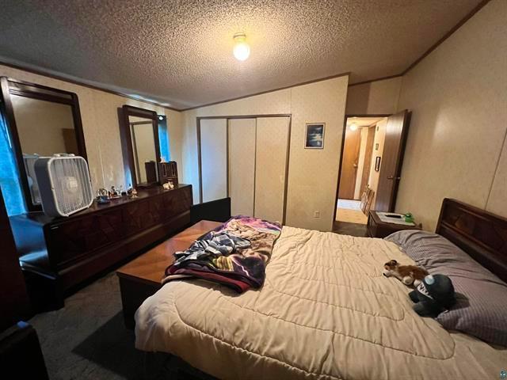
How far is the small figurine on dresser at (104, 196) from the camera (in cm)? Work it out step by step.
Edges: (103, 188), (103, 204)
True size ≈ 18.6 cm
Size in pixels = 204 - 188 = 16 px
Focal length ≈ 190 px
Depth = focal length · true size / size in pixels = 190 · 18.6 / 16 = 220.9 cm
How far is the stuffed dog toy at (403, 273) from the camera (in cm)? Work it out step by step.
Edges: (383, 265), (424, 278)
True size ≈ 27.2 cm
Size in pixels = √((424 - 383)² + (278 - 265)²) = 43 px
Depth = focal length · true size / size in pixels = 190 · 27.2 / 43 = 120.2 cm
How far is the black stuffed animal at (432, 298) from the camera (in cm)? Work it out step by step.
Edges: (408, 295), (455, 295)
True size ≈ 23.1 cm
Size in pixels = 455 - 408 = 47 px
Depth = focal length · true size / size in pixels = 190 · 23.1 / 47 = 93.4 cm
